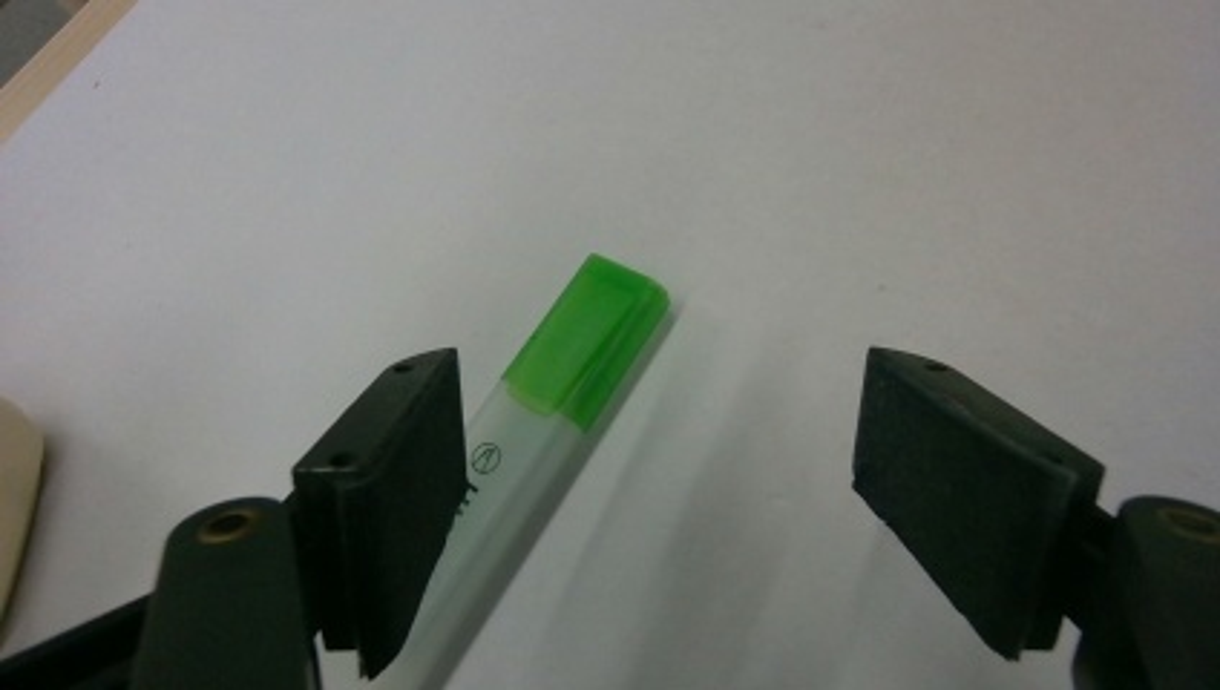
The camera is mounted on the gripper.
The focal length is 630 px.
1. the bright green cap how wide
About 0.9 inches.
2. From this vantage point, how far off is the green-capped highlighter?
About 5.6 inches.
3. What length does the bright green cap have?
About 1.6 inches.
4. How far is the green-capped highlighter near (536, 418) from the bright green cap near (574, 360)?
About 0.6 inches.
